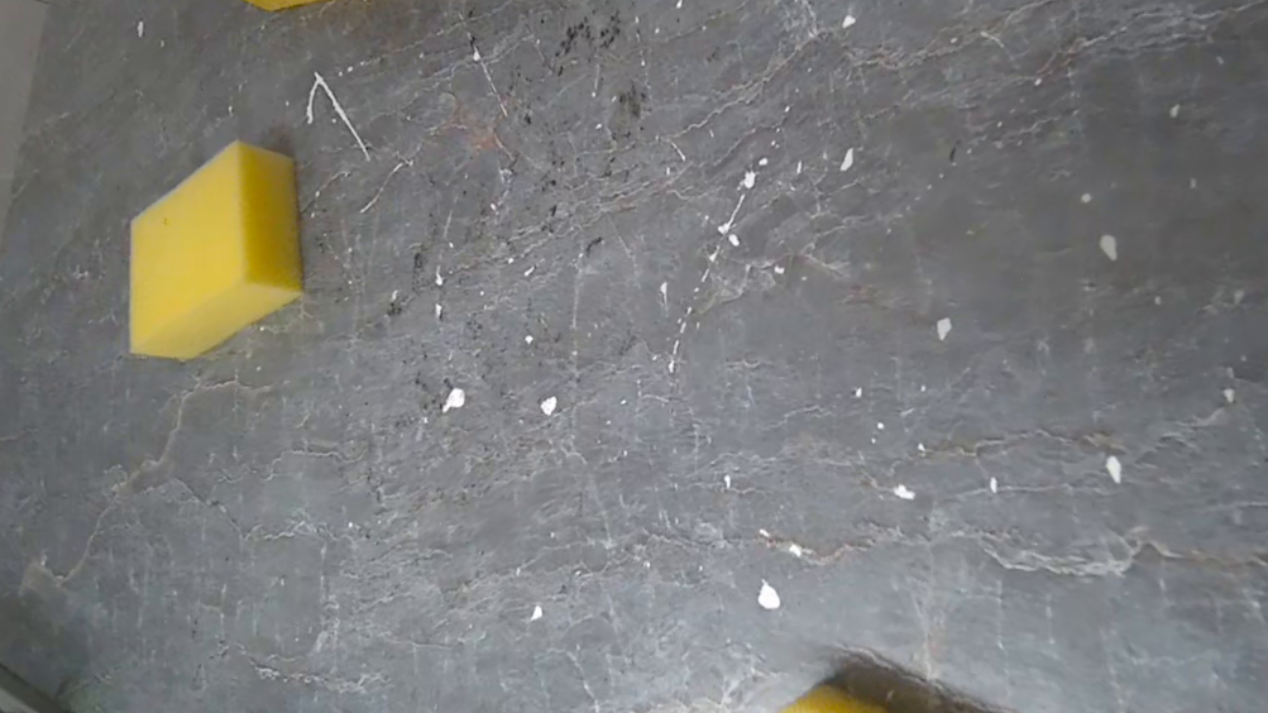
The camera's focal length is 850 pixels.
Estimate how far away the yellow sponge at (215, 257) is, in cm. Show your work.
Physical size ≈ 8.9 cm
Opposite edges: (215, 157), (215, 345)
Size in pixels = 345 − 157 = 188 px
Distance = focal length × physical size / size in pixels = 850 × 8.9 / 188 = 40.2 cm
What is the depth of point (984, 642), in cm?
23.8
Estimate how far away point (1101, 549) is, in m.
0.23
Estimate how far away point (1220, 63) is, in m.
0.23
